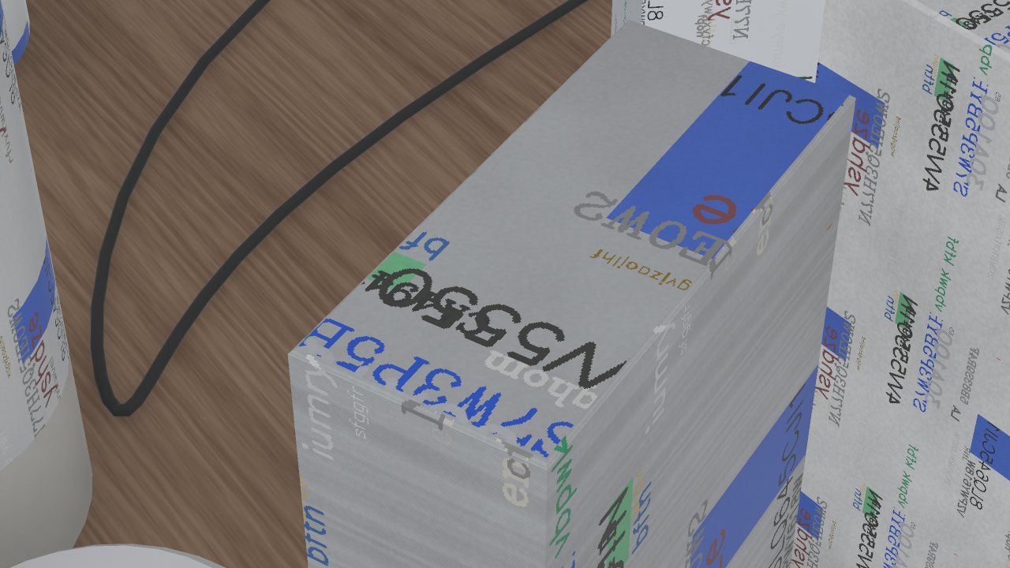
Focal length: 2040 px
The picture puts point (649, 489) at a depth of 29 centimetres.
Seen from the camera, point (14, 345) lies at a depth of 42 centimetres.
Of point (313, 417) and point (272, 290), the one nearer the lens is point (313, 417).
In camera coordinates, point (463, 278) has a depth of 28 centimetres.
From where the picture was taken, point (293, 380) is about 27 centimetres away.
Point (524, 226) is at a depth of 28 centimetres.
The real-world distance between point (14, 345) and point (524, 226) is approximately 17 centimetres.
